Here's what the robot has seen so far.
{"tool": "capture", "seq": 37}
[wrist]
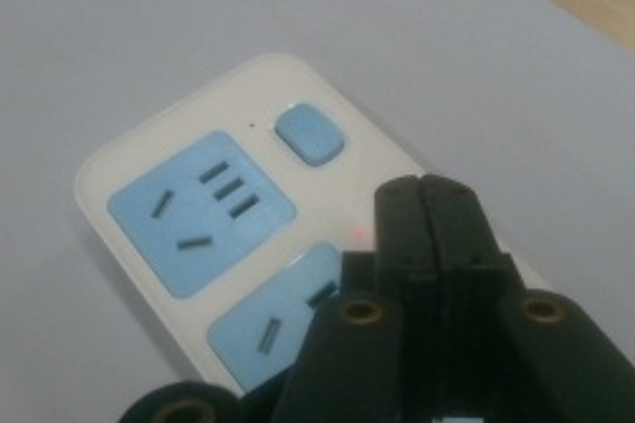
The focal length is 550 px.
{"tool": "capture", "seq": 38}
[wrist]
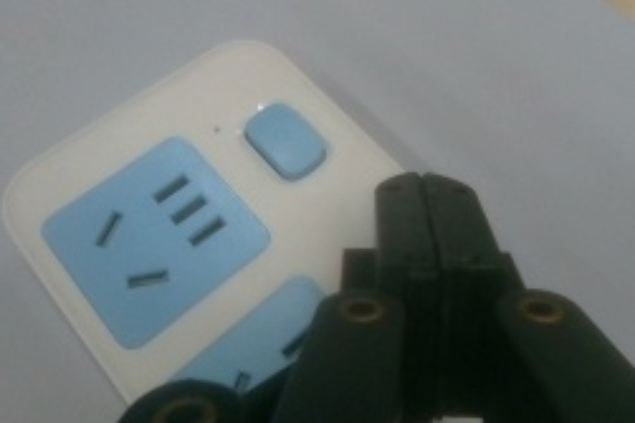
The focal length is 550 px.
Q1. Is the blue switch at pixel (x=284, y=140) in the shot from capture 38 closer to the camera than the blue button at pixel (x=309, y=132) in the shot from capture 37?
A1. Yes.

